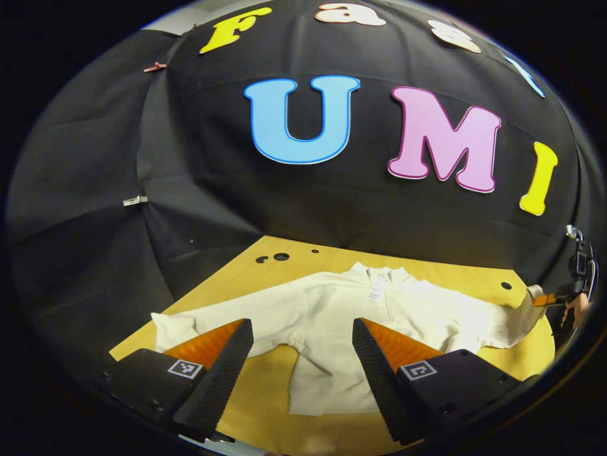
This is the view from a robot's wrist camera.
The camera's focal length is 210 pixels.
Camera distance of the white garment near (344, 316) (inches)? Roughly is fine. Digits only.
15
When you look at this picture and think about how far things are from the camera, which would you say is nearer, point (394, 325) or point (291, 266)?
point (394, 325)
Quick one: point (446, 198) or point (191, 316), which is farther out from the camera?
point (446, 198)
Is point (441, 303) farther from the camera than point (478, 229)? Reply YES or NO.
NO.
Tell me how far into the scene point (204, 110) sits, measured from the camera. Measure in inches. Roughly is fine. Digits only.
22
Distance from point (191, 316) to point (394, 325) (inches)? Roughly is fine. Digits only.
18
